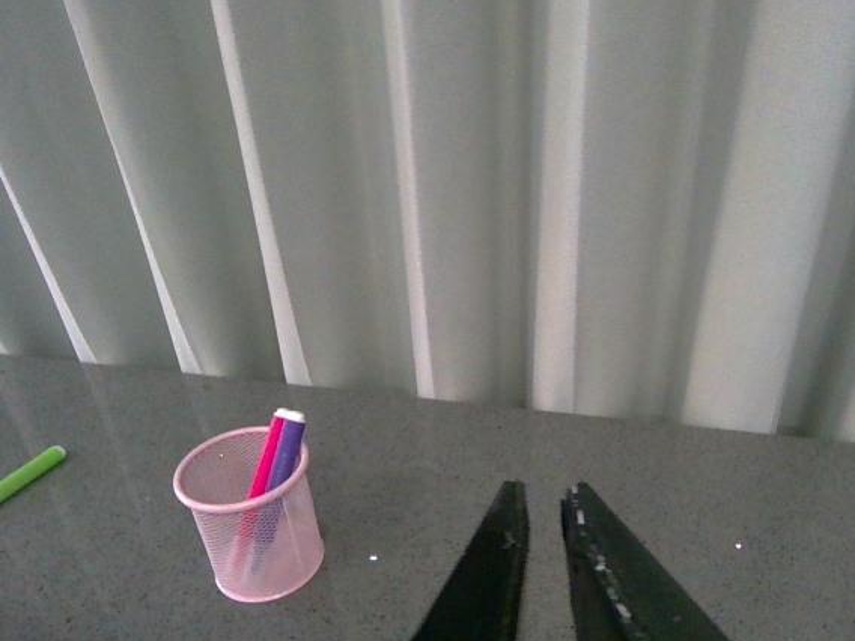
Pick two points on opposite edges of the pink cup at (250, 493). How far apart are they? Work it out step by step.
True size ≈ 12.4 cm
Endpoints: (224, 434), (294, 589)
Size in pixels = √((294 − 224)² + (589 − 434)²) = 170 px
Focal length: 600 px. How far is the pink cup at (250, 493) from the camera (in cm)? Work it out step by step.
Distance from the camera = focal length × true size / size in pixels = 600 × 12.4 / 170 = 43.8 cm
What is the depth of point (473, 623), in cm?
6.7
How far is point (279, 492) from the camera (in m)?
0.39
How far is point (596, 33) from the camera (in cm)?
46.6
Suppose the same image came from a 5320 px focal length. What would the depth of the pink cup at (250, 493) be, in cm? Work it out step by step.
Distance from the camera = focal length × true size / size in pixels = 5320 × 12.4 / 170 = 388.0 cm
